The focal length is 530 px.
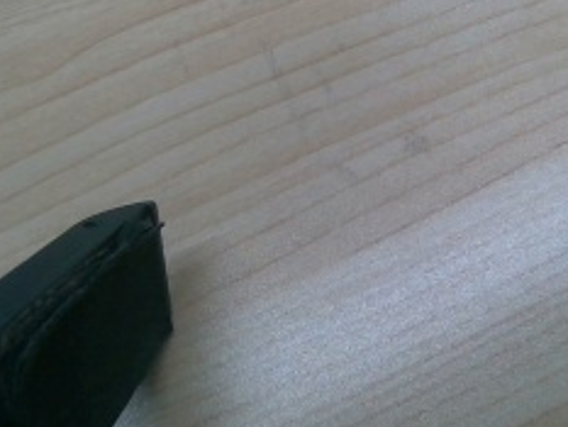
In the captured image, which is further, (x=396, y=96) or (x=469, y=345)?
(x=396, y=96)

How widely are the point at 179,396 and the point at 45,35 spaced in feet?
0.31

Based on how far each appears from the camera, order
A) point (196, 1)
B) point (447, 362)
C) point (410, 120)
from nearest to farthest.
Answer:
point (447, 362) → point (410, 120) → point (196, 1)

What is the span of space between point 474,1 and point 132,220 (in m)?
0.10

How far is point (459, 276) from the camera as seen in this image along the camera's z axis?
97mm

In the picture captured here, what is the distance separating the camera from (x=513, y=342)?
91 mm

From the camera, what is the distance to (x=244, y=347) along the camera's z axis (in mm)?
99

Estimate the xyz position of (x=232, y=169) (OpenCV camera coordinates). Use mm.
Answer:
(-10, -9, 115)

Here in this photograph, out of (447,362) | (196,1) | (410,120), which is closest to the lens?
(447,362)

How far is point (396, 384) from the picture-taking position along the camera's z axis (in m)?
0.09

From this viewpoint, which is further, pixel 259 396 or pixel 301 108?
pixel 301 108

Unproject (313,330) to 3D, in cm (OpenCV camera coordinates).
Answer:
(0.6, 2.1, 9.8)

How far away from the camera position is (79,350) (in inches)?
2.82

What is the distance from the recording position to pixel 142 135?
0.12 m

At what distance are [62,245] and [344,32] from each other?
0.265ft

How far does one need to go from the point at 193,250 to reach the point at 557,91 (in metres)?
0.09

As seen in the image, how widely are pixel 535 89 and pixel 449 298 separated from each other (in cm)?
5.3

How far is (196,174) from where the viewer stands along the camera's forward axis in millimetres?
115

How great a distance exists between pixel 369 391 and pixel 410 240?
0.096ft

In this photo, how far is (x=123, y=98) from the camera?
0.13 metres

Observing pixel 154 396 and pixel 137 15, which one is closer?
pixel 154 396

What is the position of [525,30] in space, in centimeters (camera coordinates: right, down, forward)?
(5.8, -4.4, 11.7)

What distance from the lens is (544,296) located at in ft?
0.30
